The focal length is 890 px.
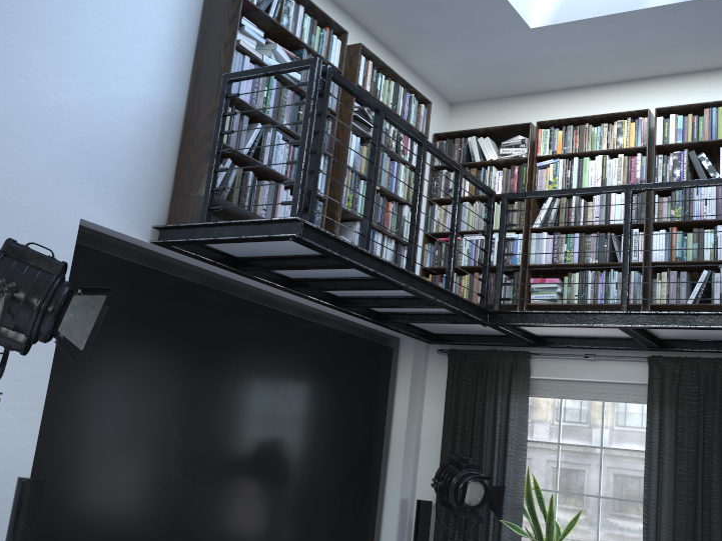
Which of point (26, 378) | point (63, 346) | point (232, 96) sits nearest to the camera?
point (26, 378)

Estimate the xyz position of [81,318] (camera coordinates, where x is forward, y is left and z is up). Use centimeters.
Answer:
(316, 100, -17)

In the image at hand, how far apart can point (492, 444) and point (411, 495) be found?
0.80m

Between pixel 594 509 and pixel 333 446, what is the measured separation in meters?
1.91

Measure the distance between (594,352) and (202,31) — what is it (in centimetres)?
359

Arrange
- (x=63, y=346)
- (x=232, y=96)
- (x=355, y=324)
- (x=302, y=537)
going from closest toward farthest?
(x=63, y=346), (x=232, y=96), (x=302, y=537), (x=355, y=324)

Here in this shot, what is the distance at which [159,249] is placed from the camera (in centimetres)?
476

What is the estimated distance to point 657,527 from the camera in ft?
19.4

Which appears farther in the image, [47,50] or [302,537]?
[302,537]

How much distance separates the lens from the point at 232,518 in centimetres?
534

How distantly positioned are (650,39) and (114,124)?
381cm

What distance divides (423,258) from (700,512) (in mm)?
2715

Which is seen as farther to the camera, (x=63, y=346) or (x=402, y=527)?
(x=402, y=527)

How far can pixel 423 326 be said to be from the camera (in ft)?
22.5

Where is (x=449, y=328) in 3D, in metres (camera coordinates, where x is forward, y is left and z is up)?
(6.82, -0.67, -0.44)

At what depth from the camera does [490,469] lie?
6.58 metres

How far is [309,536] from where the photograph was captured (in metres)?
5.99

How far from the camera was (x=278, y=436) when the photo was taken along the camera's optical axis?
5.73 metres

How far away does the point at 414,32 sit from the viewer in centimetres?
645

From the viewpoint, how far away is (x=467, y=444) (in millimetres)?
6776

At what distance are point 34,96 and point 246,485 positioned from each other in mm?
2665

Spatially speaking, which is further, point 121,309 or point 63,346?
point 121,309

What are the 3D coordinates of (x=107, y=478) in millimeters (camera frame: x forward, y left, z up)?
(4528, 1286, -1056)
